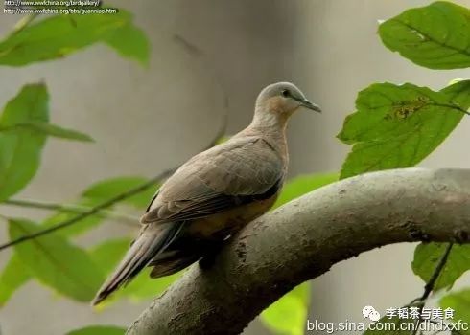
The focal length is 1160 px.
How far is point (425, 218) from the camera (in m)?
0.839
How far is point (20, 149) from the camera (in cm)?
112.2
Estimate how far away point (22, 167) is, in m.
1.115
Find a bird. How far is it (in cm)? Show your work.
Position in the image: (213, 193)
Endpoints: (94, 304), (305, 98)
Size in the image = √((305 - 94)² + (304 - 98)²) = 295 px
Actual size ≈ 28.0 cm
Depth = focal length × actual size / size in the image = 1160 × 28.0 / 295 = 110.1 cm
